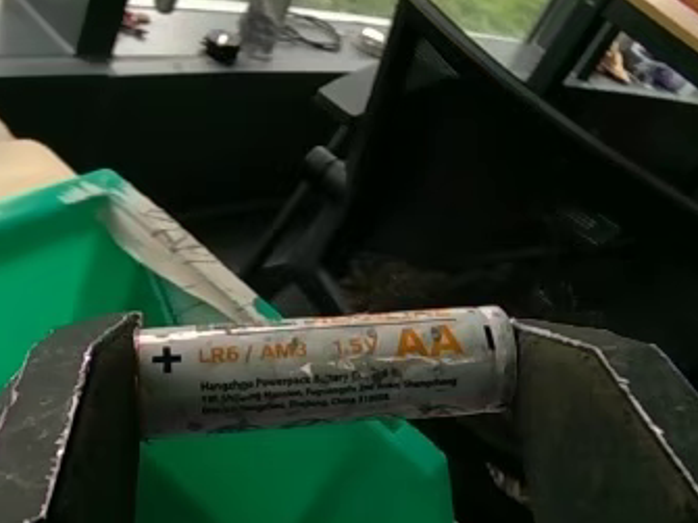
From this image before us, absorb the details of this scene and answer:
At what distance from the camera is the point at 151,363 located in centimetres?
9.8

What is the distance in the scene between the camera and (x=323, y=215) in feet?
3.040

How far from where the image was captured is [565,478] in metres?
0.087

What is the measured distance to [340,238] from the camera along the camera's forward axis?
36.13 inches

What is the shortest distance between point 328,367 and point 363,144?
78.8 centimetres

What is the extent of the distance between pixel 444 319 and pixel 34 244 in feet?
0.586

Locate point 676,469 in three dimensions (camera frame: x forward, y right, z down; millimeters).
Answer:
(67, 26, 17)

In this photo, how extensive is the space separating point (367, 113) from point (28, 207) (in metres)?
0.654

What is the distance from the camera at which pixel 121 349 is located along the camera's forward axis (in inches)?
3.66

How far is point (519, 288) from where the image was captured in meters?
0.857

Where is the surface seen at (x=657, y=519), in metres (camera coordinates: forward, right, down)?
(0.068, 0.025, 0.021)

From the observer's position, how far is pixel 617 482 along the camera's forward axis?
75 mm

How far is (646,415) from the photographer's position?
0.238 feet

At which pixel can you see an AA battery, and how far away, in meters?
(328,371), 0.101 meters

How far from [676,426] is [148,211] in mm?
231
